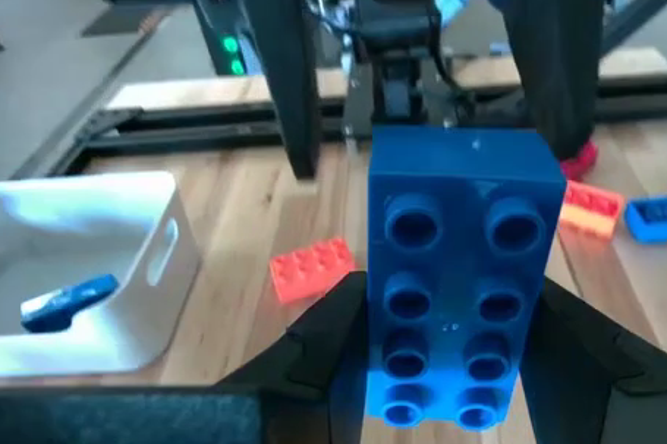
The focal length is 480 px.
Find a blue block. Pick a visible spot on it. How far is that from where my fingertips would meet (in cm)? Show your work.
Where the fingertips would meet: at (443, 296), depth: about 11.0 cm
Blue block: at (465, 182), depth: about 7.8 cm
Forward = object depth - fingertip depth = 7.8 - 11.0 = -3.2 cm
Right of the fingertips: about 0.1 cm
Down from the fingertips: about -2.4 cm
Distance = sqrt(forward^2 + right^2 + down^2) = sqrt((-3.2)^2 + 0.1^2 + (-2.4)^2) = 4.0 cm
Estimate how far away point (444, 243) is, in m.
0.083
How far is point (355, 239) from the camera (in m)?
0.418
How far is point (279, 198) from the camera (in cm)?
46.6
